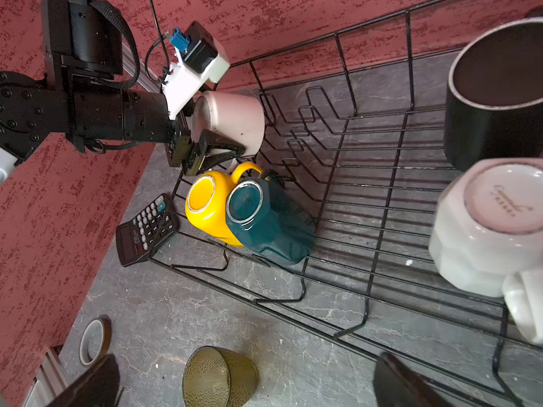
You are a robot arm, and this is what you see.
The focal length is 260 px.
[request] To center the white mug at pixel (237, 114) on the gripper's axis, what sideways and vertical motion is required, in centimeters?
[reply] 0.2 cm to the left, 4.6 cm up
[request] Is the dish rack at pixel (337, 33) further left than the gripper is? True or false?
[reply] false
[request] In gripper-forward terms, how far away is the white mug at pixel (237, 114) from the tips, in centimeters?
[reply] 32.4 cm
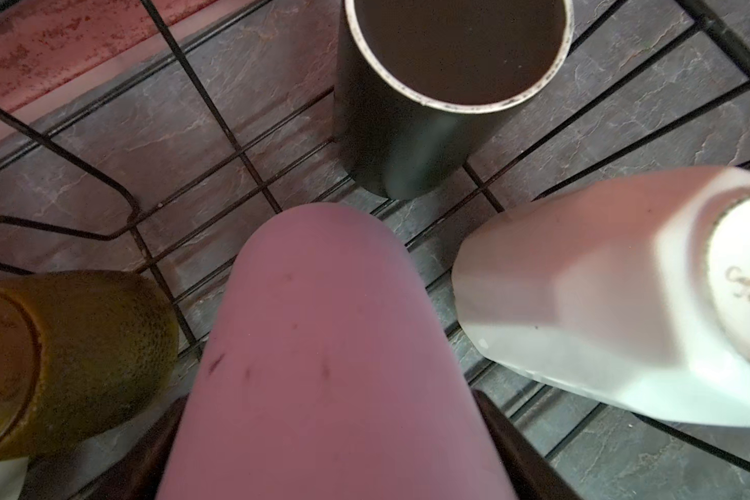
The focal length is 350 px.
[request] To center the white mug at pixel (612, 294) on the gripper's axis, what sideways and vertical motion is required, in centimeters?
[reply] 8.2 cm to the right, 2.5 cm up
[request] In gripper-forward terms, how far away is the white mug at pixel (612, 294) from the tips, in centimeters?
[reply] 1.6 cm
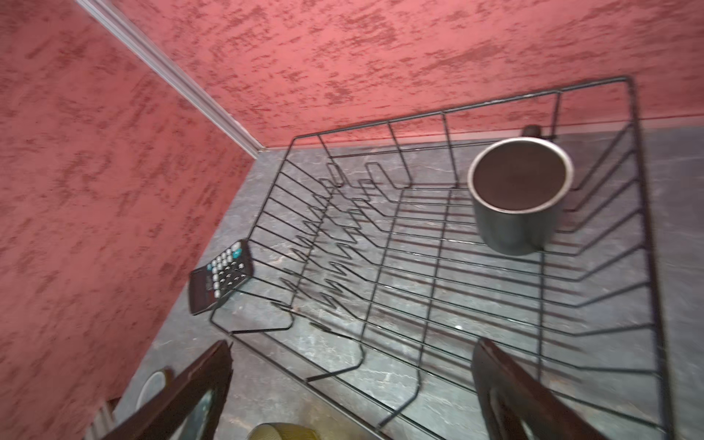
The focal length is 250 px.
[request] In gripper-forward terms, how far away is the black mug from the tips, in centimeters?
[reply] 14.0 cm
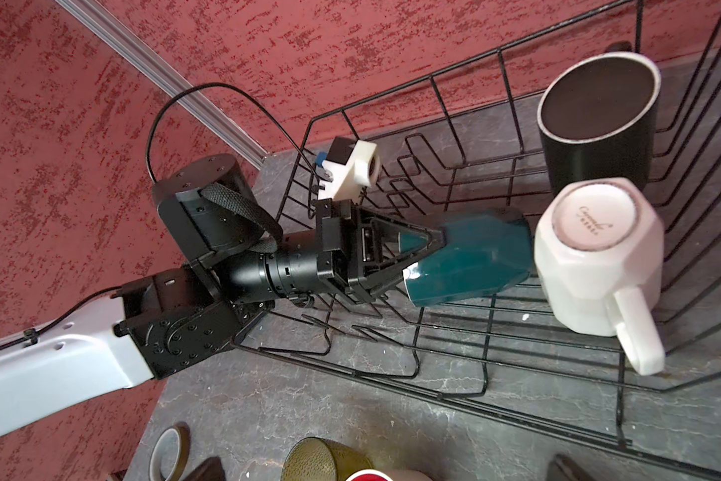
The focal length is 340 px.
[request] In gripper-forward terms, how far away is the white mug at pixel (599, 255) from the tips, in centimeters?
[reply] 12.3 cm
